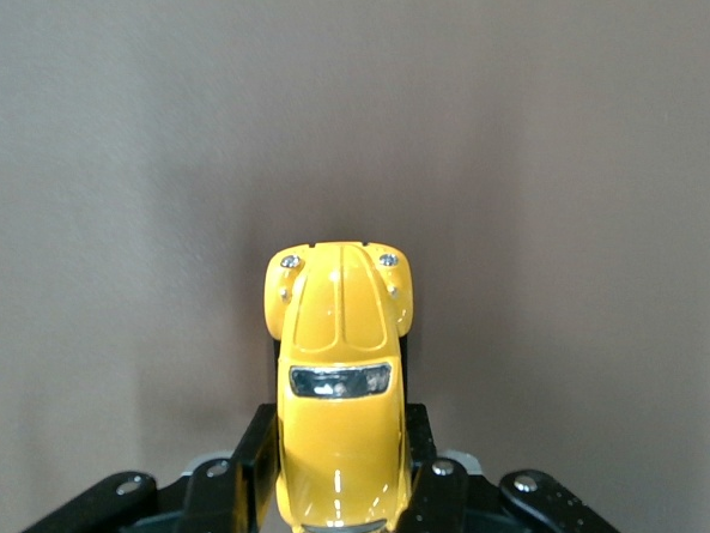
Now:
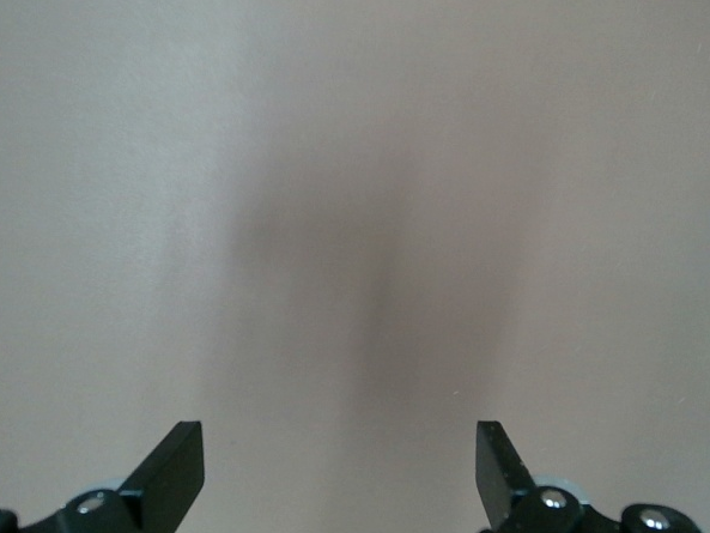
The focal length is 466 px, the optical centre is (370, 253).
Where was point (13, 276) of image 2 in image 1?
out of view
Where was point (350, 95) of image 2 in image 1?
[213, 293]
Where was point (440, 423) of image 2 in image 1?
out of view
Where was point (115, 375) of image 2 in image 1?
out of view
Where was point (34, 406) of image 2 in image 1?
out of view
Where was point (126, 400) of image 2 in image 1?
out of view
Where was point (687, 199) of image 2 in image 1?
out of view
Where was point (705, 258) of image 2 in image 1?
out of view
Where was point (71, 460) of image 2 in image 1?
out of view
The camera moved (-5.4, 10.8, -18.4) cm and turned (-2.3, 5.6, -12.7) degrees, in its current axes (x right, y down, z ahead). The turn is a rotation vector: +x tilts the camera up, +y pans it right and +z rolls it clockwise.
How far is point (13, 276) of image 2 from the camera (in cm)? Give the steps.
Same point in image 1: out of view, so can't triangulate
Estimated depth ~ 29.5 cm
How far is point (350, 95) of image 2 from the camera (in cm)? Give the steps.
Same point in image 1: (213, 293)
Lens distortion: small
Without the rotation = (213, 293) rotated by (2.3, -5.6, 12.7) degrees = (158, 234)
Disparity in x = 158 - 350 = -192 px
Pixels from centre = 158 - 370 = -212 px
Depth = (focal length * move right - pixels from centre * move ahead) / disparity = (466 * (-5.4) - (-212) * (-18.4)) / (-192) = (-2516.4 - 3900.8) / (-192) = -6417.2 / (-192) = 33.4 cm
